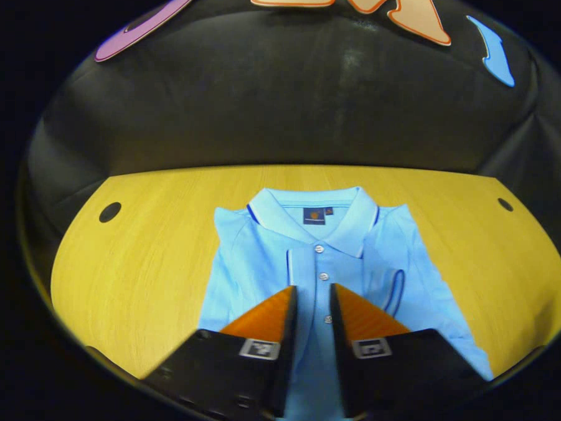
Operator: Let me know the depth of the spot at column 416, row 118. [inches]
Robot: About 10in.
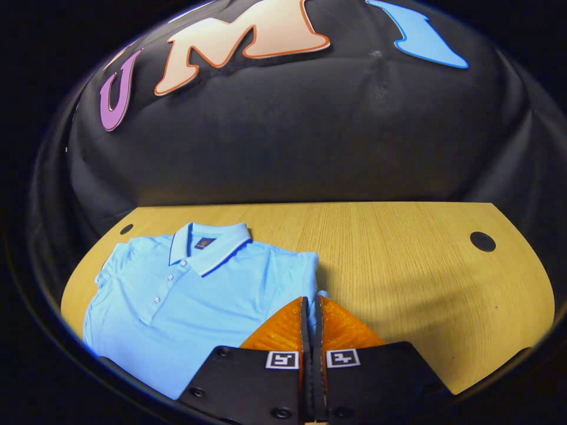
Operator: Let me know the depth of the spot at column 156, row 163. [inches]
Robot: About 16in.
